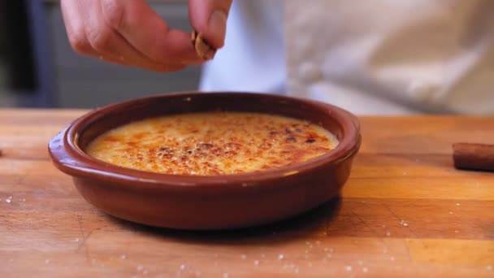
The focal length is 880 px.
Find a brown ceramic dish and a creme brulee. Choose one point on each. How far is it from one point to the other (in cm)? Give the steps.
Brown ceramic dish: at (207, 190), depth: about 39.0 cm
Creme brulee: at (213, 144), depth: about 47.4 cm
Difference in the image plane: about 2.0 cm
Depth difference = 47.4 - 39.0 = 8.4 cm
Distance = sqrt(difference in the image plane^2 + depth difference^2) = sqrt(2.0^2 + 8.4^2) = 8.6 cm
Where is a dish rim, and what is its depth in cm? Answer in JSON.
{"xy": [171, 181], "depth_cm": 39.1}
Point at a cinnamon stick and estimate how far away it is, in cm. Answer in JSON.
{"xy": [474, 156], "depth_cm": 47.8}
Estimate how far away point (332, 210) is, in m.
0.433
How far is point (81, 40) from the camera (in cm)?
49.0
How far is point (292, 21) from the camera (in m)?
0.599
